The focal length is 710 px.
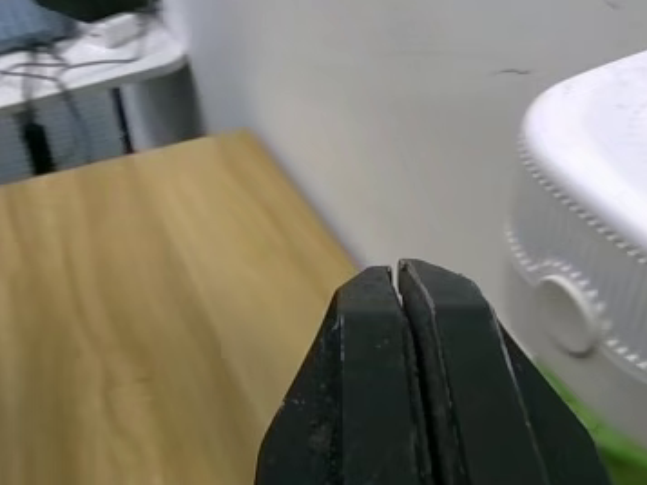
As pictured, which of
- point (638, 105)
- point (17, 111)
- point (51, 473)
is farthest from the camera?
point (17, 111)

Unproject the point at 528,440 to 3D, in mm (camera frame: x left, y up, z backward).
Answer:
(-19, -18, -64)

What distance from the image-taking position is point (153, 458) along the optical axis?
370mm

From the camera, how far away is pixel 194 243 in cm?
51.4

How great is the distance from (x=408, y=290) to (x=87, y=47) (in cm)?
87.4

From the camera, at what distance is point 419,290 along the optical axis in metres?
0.087

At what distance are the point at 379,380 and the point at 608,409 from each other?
59 mm

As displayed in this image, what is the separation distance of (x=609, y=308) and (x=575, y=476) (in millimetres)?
44

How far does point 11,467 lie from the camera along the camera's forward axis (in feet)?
1.215

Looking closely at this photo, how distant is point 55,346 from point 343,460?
0.414 metres

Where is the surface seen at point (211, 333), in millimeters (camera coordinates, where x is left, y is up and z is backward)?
(69, -57, -440)

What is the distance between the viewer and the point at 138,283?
1.581 feet

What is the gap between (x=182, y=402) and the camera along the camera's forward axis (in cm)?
39.9

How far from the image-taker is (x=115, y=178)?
596 millimetres

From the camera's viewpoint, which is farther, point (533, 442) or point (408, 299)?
point (408, 299)

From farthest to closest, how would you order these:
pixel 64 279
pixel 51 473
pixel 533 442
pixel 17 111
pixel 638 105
1. pixel 17 111
2. pixel 64 279
3. pixel 51 473
4. pixel 638 105
5. pixel 533 442

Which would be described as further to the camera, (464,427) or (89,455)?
(89,455)

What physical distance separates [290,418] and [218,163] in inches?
21.54

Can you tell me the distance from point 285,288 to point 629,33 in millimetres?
302

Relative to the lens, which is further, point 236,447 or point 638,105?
point 236,447

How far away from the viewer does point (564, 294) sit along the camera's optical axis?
10.9 centimetres

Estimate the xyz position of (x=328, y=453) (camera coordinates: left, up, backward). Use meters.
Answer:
(-0.001, -0.020, -0.066)

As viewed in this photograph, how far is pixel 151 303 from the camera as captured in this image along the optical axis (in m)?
0.466
